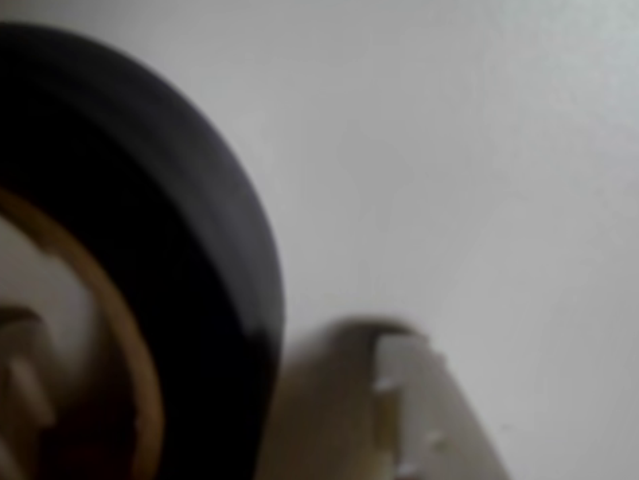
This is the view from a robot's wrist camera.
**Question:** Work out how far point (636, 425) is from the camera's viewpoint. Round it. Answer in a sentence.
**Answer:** The camera is 11 cm from point (636, 425).

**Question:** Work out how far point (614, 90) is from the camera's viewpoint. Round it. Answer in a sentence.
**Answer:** The camera is 10 cm from point (614, 90).

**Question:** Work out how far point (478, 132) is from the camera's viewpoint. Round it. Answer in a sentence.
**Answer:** The camera is 10 cm from point (478, 132).

